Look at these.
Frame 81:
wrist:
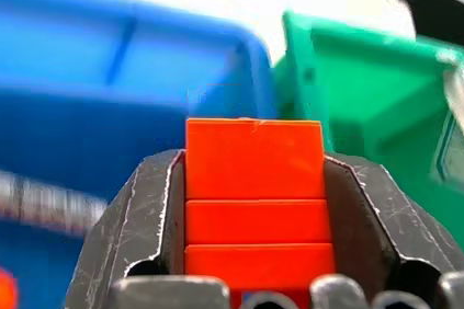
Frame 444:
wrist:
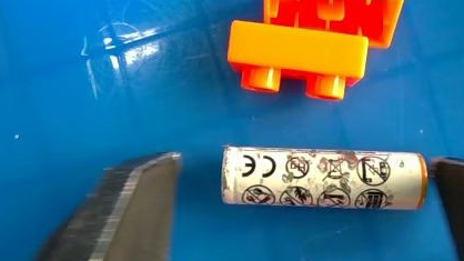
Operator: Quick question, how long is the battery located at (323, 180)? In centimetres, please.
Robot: ~4.7 cm
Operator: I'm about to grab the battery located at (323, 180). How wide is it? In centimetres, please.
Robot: ~1.3 cm
